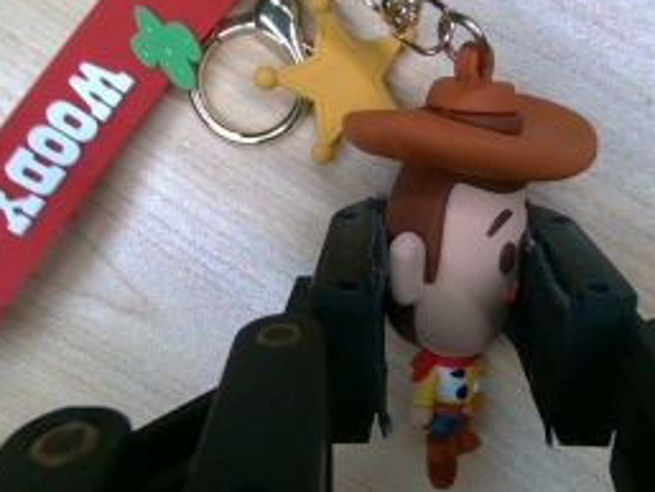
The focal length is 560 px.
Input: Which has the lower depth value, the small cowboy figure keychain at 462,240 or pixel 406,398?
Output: The small cowboy figure keychain at 462,240.
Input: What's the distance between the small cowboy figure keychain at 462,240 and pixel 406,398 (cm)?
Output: Close to 5.0 cm.
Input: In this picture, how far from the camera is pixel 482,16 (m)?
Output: About 0.100 m from the camera.
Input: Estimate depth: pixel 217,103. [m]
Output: Maybe 0.108 m.
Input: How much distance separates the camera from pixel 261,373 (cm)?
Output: I'd estimate 6.7 cm.
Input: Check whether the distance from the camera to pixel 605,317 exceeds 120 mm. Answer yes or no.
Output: no
